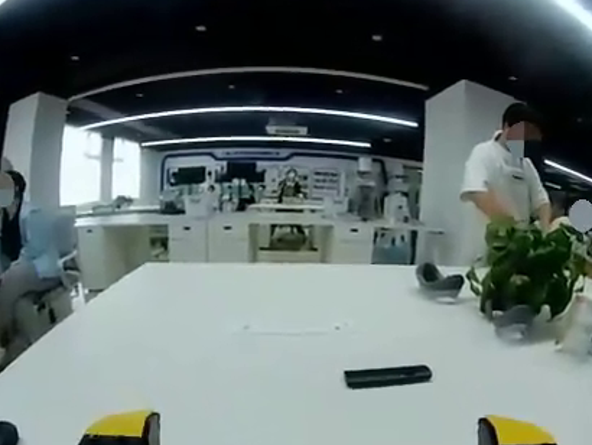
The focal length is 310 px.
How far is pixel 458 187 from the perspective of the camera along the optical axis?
2.829m

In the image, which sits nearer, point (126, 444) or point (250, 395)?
point (126, 444)

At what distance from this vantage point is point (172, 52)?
294.9 centimetres

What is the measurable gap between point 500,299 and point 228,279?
0.823 metres

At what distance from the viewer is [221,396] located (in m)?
0.386

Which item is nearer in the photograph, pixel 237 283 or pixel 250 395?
pixel 250 395

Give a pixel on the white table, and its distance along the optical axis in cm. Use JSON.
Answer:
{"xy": [263, 444], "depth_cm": 29.5}

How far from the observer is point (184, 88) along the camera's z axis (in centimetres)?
407.8

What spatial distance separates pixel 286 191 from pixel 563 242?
210.47 inches

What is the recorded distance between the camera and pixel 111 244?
9.348ft

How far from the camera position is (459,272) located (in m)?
1.168

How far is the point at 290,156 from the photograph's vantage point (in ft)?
19.662

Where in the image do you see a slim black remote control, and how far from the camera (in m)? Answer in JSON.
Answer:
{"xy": [387, 376], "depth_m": 0.429}

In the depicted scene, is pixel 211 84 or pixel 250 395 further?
pixel 211 84

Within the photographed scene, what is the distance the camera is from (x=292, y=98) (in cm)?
456.8

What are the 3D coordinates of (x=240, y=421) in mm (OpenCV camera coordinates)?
(-80, 257, 335)

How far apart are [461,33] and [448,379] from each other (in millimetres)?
2913

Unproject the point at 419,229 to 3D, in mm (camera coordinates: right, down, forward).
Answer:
(1257, 45, 2943)

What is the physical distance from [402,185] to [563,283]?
229.16 inches
